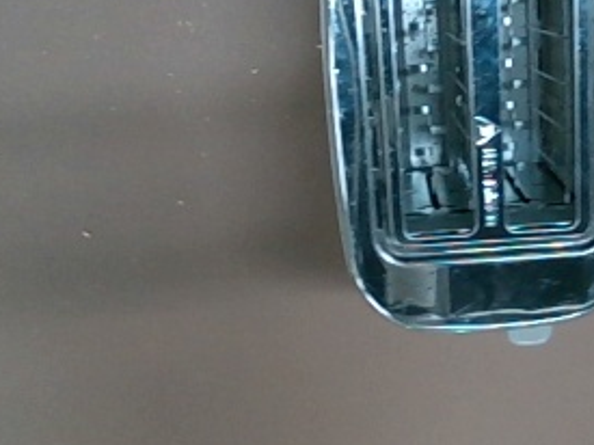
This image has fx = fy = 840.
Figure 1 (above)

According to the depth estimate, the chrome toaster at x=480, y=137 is 40.7 cm from the camera.
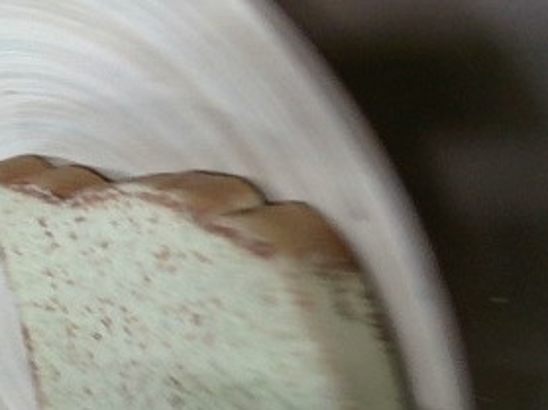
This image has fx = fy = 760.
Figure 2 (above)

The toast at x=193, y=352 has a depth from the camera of 20.6 cm.
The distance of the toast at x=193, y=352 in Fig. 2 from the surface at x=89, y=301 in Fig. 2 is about 4.5 cm.
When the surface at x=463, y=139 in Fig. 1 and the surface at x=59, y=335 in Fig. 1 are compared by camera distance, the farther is the surface at x=59, y=335 in Fig. 1.
